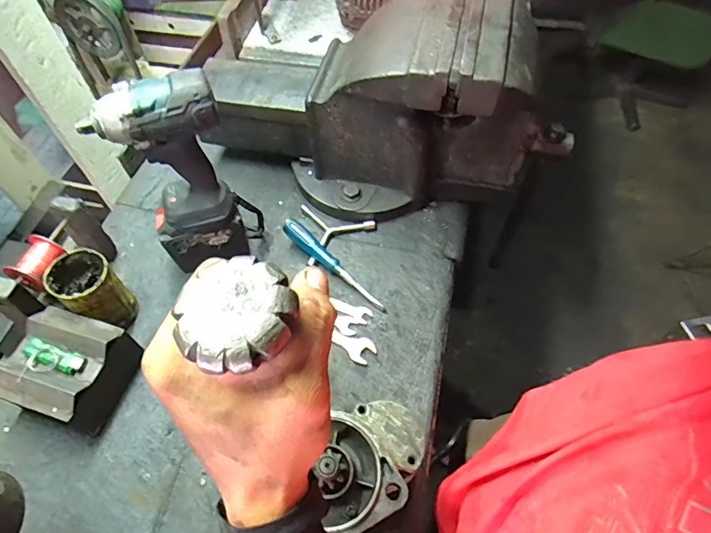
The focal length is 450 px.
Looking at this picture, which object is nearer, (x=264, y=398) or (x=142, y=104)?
(x=264, y=398)

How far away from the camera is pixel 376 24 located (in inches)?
24.27

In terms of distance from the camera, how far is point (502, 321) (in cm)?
162.3

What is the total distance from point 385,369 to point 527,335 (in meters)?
1.137

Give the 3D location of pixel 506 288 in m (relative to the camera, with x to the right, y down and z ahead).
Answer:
(0.548, 0.080, 1.667)

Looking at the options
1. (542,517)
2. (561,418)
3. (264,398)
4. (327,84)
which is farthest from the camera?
(327,84)

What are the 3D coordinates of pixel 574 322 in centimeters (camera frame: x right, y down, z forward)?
(76.7, 19.7, 162.4)

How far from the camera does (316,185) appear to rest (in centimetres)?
74.8

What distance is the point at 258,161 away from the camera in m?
0.799

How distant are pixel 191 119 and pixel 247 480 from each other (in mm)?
409

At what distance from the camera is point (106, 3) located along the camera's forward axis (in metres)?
0.912

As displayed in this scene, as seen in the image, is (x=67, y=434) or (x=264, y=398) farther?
(x=67, y=434)

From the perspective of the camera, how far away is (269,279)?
183 mm

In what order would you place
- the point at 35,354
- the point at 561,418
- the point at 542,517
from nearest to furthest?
the point at 542,517 < the point at 561,418 < the point at 35,354

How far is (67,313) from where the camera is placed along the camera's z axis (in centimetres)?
56.7

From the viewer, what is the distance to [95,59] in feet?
3.222

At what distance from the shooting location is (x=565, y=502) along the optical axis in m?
0.320

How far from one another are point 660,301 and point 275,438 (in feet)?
5.932

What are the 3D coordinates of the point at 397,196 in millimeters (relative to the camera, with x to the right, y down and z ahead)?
(67, -112, 723)

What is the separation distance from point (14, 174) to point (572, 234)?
1.805 metres

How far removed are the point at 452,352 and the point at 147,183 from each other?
1149 mm

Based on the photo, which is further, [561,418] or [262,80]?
[262,80]

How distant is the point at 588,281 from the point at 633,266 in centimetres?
18.9
